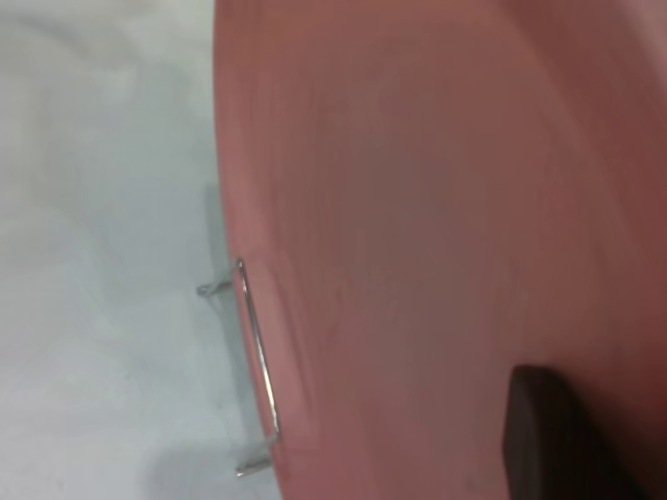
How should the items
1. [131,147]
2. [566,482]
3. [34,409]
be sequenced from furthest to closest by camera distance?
[131,147] → [34,409] → [566,482]

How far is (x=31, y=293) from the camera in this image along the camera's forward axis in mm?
299

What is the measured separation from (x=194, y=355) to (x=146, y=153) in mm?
109

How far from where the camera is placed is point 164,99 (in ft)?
1.129

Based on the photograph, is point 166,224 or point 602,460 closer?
point 602,460

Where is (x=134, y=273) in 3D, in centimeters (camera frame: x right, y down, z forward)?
(-9.5, 0.9, 31.3)

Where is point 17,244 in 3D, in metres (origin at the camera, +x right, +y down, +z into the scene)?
(-0.148, -0.005, 0.304)

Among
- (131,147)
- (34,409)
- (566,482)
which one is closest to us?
(566,482)

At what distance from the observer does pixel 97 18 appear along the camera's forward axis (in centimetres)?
34.9

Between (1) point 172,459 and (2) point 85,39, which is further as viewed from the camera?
(2) point 85,39

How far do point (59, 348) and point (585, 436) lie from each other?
25.6cm

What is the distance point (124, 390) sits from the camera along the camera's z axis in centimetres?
29.6

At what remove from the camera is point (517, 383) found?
0.120m

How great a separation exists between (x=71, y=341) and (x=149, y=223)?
0.068 m

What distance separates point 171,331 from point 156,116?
11.7 centimetres

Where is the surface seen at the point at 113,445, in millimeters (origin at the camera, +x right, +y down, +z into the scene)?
(-97, 86, 288)

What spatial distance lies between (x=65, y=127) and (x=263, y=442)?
187 mm

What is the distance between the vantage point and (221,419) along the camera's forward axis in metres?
0.302

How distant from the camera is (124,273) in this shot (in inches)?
12.26

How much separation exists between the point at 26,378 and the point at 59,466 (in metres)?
0.042

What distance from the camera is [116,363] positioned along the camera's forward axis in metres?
0.298

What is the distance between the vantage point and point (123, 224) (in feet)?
1.046

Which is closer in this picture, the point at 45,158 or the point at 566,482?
the point at 566,482
